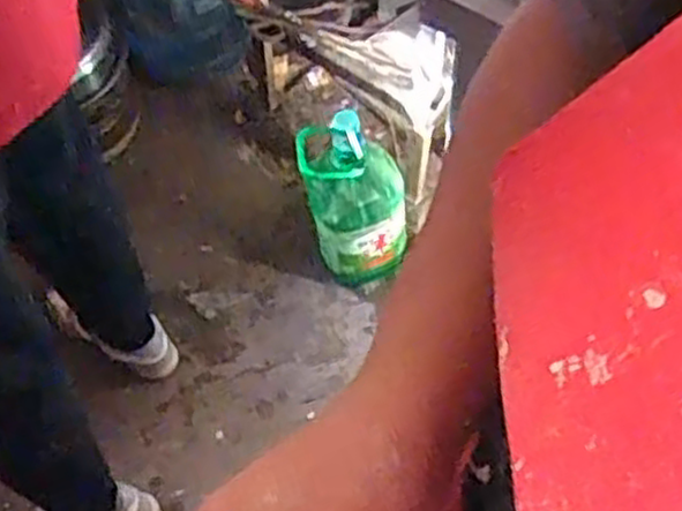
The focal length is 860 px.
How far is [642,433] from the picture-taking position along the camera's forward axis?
20.3 cm

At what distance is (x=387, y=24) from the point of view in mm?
1805

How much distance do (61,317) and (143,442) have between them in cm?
26.3

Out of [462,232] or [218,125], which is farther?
[218,125]

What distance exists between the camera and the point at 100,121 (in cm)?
164.6

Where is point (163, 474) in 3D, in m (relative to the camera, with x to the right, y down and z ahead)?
(-0.289, 0.357, 1.388)

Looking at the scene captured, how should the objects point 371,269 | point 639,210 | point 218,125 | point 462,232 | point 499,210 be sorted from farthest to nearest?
point 218,125 > point 371,269 > point 462,232 > point 499,210 > point 639,210

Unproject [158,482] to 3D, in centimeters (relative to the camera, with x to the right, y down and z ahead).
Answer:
(-29.5, 36.8, 138.0)

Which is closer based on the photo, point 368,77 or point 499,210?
point 499,210

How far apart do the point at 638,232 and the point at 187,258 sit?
1.467 metres

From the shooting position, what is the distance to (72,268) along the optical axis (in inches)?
62.57

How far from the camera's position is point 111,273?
161.0 centimetres

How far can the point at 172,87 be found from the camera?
1737mm

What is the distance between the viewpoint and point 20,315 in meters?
1.478

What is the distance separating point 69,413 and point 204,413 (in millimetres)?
220

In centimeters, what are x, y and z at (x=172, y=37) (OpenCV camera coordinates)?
(-33.0, -42.6, 168.5)

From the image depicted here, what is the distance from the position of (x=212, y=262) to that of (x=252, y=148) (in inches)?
9.29

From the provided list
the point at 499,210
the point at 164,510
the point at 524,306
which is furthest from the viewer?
the point at 164,510

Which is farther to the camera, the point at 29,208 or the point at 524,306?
the point at 29,208

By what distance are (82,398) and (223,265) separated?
367 mm

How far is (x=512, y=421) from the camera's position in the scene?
9.60 inches

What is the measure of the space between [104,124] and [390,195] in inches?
24.58

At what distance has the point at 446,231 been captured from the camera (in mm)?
348
